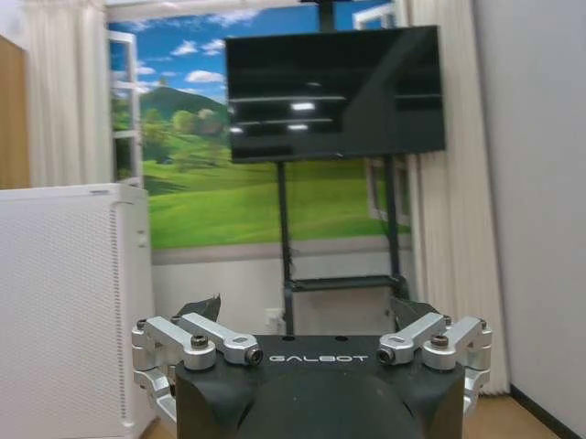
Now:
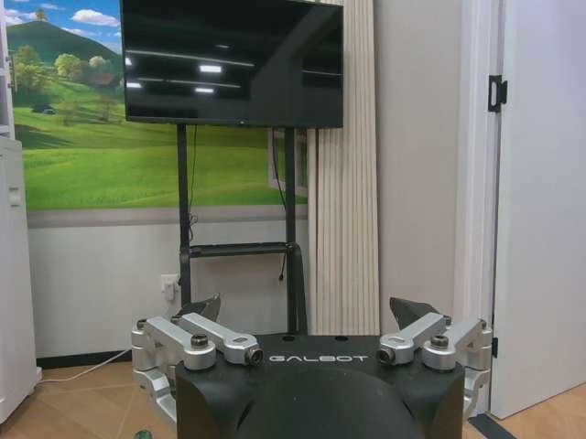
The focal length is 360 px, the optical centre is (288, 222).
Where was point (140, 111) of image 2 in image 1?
[242, 153]
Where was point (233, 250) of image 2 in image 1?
[336, 283]
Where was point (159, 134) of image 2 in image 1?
[261, 173]
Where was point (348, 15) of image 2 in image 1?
[443, 33]
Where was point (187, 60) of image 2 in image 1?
[281, 102]
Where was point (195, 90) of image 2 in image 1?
[289, 128]
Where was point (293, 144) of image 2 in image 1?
[392, 172]
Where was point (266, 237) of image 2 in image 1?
[370, 270]
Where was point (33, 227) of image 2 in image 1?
[156, 264]
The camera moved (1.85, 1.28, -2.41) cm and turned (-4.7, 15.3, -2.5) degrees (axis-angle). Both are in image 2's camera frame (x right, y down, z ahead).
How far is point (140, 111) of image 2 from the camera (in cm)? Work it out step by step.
In image 1: (242, 153)
Lens distortion: small
Without the rotation = (242, 153) rotated by (4.7, -15.3, 2.5) degrees = (140, 111)
Disparity in x = 140 − 140 = 0 px, too small to triangulate
Estimated depth ≈ 148.8 cm
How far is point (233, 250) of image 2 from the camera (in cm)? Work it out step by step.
In image 1: (336, 283)
Lens distortion: small
Without the rotation = (336, 283) rotated by (4.7, -15.3, 2.5) degrees = (237, 253)
Disparity in x = 237 − 233 = 4 px, too small to triangulate
Estimated depth ≈ 165.7 cm
